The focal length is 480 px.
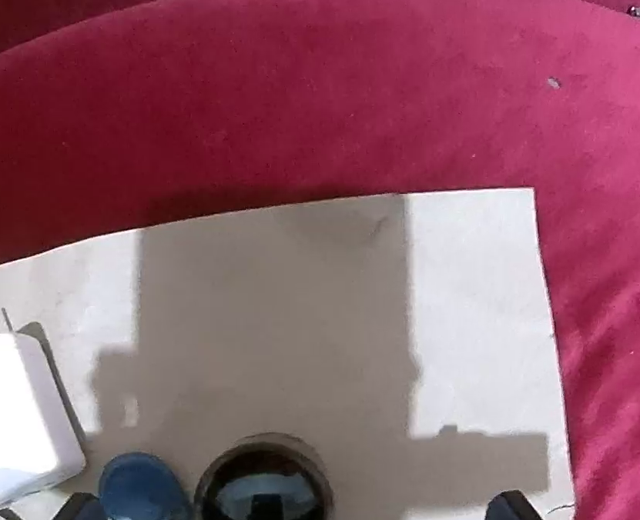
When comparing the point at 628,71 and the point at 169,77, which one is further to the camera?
the point at 628,71

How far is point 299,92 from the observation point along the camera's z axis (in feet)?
0.640

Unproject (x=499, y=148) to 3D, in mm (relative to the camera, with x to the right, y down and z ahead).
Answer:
(75, -50, 188)

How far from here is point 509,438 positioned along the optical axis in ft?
0.465

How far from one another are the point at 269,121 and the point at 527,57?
14.0 cm

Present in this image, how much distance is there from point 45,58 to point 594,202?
0.920 feet

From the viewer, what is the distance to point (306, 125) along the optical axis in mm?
188

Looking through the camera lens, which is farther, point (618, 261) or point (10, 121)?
point (10, 121)

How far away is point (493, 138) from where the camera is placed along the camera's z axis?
0.189 metres

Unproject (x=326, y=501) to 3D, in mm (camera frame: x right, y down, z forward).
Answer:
(2, 59, 106)

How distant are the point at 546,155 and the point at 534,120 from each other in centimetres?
2.0

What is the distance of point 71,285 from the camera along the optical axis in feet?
0.505

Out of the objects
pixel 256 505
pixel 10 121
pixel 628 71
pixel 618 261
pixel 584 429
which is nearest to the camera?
pixel 256 505

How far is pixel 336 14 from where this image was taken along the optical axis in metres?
0.221

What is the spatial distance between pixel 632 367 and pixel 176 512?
180mm

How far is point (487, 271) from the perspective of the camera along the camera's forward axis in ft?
0.516

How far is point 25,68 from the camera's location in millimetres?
211

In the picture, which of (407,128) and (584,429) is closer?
(584,429)

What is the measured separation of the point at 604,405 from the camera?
15.2cm

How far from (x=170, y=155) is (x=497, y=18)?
0.622ft

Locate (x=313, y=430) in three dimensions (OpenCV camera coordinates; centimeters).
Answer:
(-0.2, 5.3, 14.1)

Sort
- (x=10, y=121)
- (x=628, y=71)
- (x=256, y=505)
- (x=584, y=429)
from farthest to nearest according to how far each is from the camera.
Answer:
(x=628, y=71) → (x=10, y=121) → (x=584, y=429) → (x=256, y=505)

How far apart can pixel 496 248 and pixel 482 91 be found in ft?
0.283
